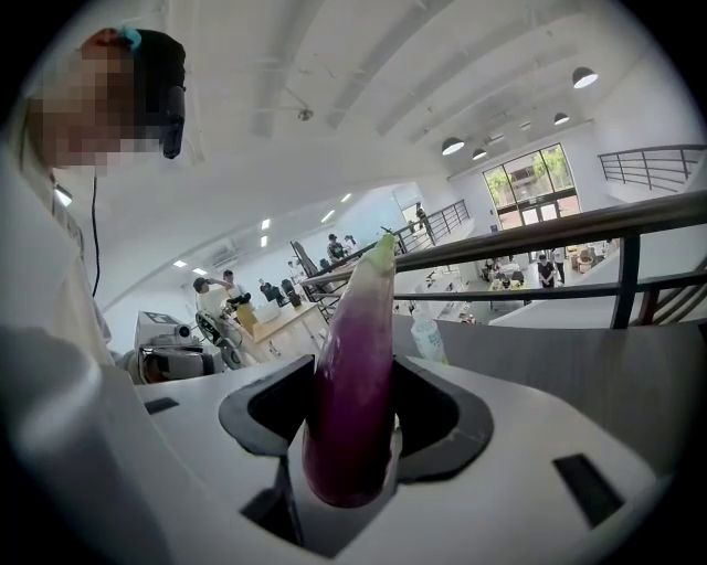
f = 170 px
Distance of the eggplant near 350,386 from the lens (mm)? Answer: 81 millimetres
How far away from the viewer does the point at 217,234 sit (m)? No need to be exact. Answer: 1.89 metres
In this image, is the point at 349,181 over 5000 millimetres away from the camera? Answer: nope
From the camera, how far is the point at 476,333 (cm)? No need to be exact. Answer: 48 centimetres
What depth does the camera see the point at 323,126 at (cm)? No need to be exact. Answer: 271 centimetres
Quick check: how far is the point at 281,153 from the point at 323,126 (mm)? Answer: 1179 millimetres
